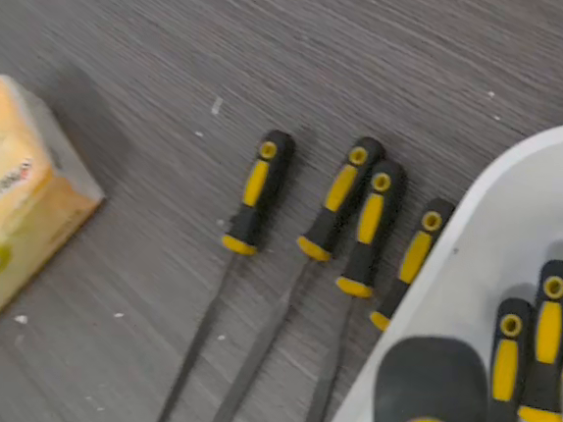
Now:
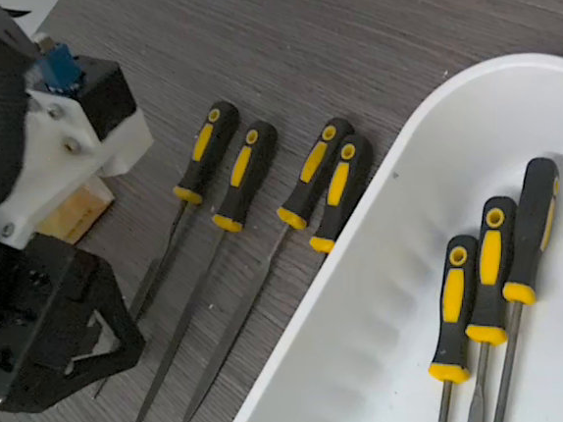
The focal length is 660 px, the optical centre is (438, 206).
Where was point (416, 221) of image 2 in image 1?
[469, 288]
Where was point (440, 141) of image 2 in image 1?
[504, 208]
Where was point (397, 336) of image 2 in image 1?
hidden
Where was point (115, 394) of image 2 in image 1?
out of view
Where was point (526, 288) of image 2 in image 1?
out of view
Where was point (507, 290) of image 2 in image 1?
out of view
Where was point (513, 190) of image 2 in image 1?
out of view
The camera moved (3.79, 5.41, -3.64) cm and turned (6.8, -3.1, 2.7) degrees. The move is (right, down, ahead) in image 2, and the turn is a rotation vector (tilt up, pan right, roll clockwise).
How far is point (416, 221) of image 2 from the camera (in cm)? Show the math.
Same point in image 1: (469, 288)
Lens distortion: small, but non-square pixels can throw off triangulation
Depth ~ 28.4 cm
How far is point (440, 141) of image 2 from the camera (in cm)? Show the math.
Same point in image 1: (504, 208)
Lens distortion: small
Corrected for the turn = (504, 208) rotated by (-6.8, 3.1, -2.7) degrees = (543, 283)
Disparity in y = 283 - 141 = 142 px
Pixels from centre = 283 - 206 = 77 px
Depth = (focal length * move down - pixels from centre * move ahead) / disparity = (660 * 5.41 - 77 * (-3.64)) / 142 = (3570.6 - (-280.28)) / 142 = 3850.88 / 142 = 27.1 cm
